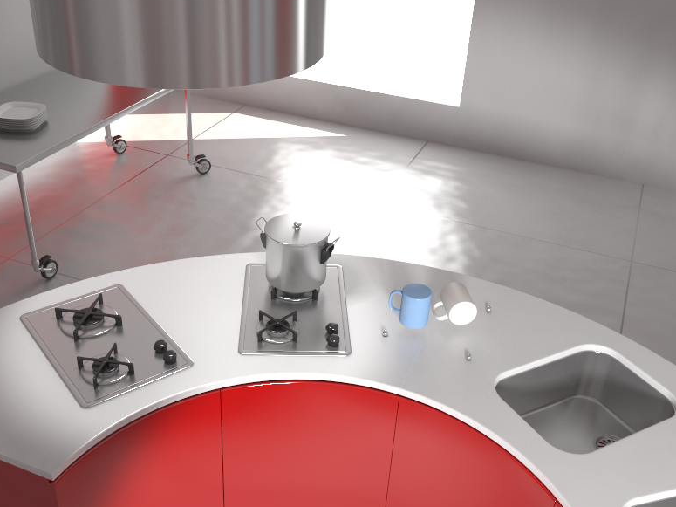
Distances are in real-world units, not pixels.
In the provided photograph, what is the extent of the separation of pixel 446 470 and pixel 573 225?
2971mm

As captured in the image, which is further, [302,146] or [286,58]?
[302,146]

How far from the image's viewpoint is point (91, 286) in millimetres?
2264

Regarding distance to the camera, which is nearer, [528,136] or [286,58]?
[286,58]

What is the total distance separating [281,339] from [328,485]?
1.49 feet

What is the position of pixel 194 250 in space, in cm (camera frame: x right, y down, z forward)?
(-77, -1, 416)

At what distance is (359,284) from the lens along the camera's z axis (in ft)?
7.72

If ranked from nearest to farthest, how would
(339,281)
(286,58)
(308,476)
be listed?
(286,58), (308,476), (339,281)

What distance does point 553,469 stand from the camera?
174cm

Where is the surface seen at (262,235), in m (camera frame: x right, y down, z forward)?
(-0.22, -0.05, 2.24)

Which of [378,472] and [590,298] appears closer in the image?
[378,472]

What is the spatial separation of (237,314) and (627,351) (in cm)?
108

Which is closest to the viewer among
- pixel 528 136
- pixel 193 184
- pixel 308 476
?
pixel 308 476

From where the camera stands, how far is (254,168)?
5.09 metres

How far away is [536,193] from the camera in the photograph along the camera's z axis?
5001 mm

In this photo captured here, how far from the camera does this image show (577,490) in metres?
1.69

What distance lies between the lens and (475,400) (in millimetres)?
1928

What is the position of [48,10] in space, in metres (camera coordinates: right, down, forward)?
(-0.57, -0.47, 1.50)

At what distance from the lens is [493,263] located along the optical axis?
421 cm

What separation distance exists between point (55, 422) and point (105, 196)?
9.99 feet

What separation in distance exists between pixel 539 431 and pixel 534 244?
2439mm

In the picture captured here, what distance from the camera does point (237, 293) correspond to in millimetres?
2273

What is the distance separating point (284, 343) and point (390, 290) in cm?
42
